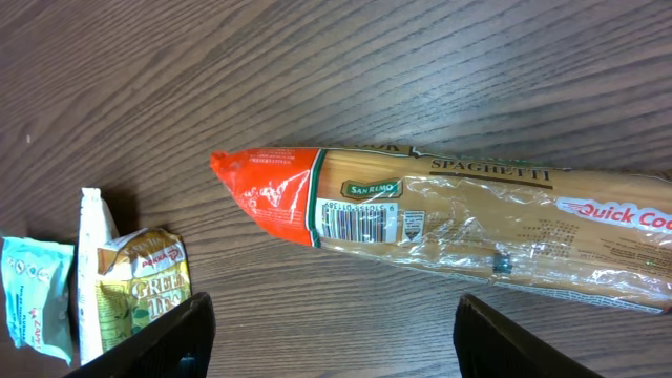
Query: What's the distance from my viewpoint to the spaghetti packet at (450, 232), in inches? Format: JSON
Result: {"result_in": 6.8}
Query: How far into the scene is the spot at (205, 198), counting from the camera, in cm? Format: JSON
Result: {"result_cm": 27.9}
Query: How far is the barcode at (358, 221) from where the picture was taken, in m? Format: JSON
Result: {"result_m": 0.181}
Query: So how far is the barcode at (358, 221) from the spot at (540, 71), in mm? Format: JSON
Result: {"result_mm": 134}
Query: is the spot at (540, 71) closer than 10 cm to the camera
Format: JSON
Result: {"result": false}
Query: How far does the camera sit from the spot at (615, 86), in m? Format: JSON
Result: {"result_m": 0.182}
